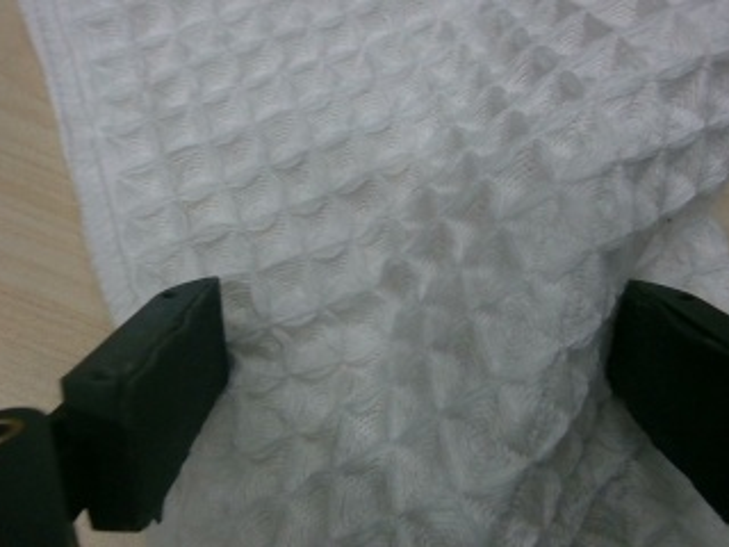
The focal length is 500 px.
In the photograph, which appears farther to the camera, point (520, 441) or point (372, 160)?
point (372, 160)

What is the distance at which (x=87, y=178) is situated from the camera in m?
0.11

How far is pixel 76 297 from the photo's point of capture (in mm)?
110

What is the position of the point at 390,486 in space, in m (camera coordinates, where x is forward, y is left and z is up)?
(0.083, -0.004, -0.036)

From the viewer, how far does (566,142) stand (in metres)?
0.09

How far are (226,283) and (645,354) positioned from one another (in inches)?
3.05

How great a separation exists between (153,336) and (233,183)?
51 mm

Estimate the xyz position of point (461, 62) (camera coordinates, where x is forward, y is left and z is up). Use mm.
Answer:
(117, -23, 50)

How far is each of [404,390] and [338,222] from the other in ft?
0.13

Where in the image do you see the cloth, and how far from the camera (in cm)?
[404, 172], 11.0 cm

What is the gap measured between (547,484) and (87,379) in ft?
0.23

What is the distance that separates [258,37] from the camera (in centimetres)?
12.4

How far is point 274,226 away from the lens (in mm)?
106

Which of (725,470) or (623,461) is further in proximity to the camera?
(623,461)

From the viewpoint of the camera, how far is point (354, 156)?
112 mm

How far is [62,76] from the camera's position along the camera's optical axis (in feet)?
0.41

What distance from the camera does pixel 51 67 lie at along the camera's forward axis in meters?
0.13

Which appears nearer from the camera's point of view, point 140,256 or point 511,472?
point 511,472
